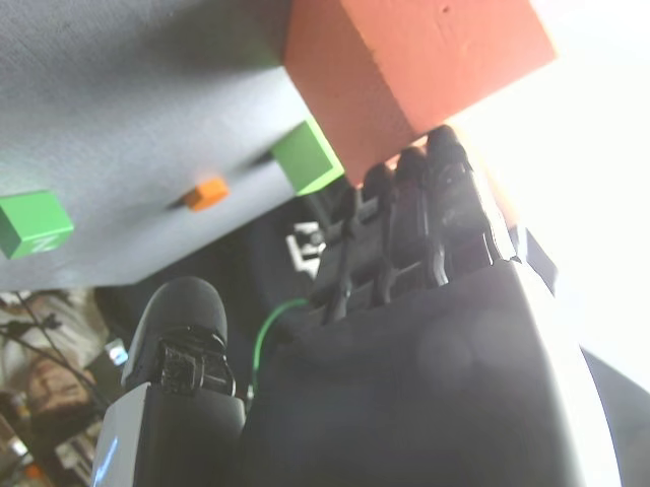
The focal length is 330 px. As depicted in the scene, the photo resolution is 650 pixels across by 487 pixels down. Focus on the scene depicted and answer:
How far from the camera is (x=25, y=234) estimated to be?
0.657ft

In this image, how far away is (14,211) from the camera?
0.200 m

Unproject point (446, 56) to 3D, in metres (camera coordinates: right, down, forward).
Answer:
(0.047, -0.097, 0.159)

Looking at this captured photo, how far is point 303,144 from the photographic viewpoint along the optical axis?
39.5 cm

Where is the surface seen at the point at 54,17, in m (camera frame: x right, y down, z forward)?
(-0.109, -0.090, 0.120)

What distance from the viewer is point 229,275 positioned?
826 mm

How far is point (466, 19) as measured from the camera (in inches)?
6.33

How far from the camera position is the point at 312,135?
38.6cm

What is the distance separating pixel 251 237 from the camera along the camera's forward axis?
0.834 meters

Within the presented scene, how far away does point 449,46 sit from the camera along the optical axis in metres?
0.160

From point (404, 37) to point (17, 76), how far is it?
0.166 metres

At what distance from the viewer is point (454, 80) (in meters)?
0.160

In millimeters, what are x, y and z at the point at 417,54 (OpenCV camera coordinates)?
(33, -96, 156)

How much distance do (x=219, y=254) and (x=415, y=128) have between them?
0.768 metres

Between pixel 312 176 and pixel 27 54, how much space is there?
288 millimetres

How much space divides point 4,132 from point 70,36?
64 millimetres
